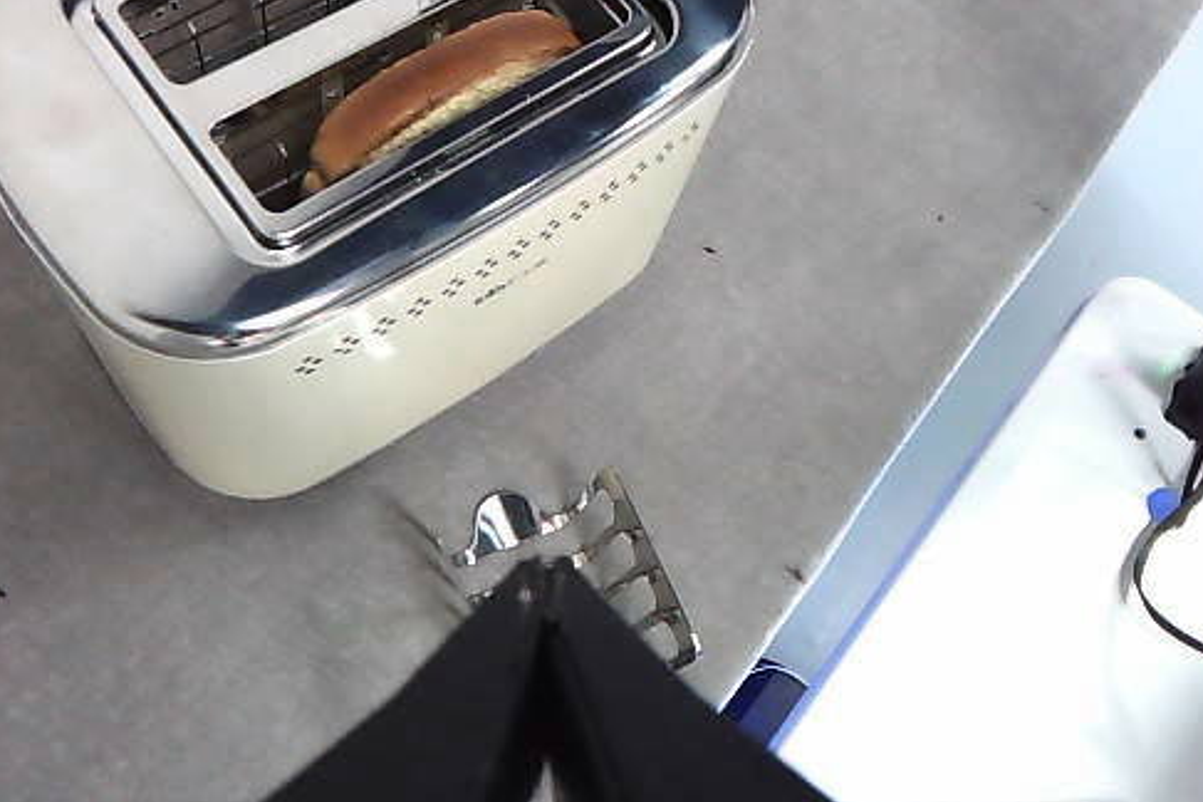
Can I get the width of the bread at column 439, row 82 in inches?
Probably around 1.0in.
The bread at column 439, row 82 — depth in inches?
Its depth is about 13.2in.
